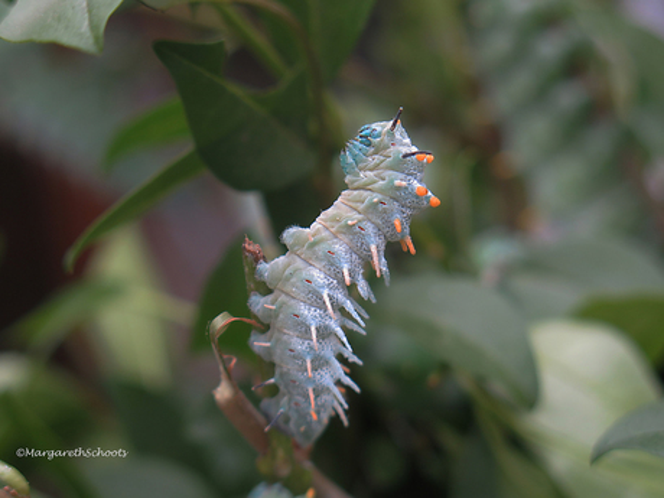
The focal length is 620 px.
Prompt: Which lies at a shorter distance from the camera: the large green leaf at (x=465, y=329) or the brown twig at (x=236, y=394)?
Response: brown twig

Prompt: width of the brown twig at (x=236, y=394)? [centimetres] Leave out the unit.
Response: 0.6

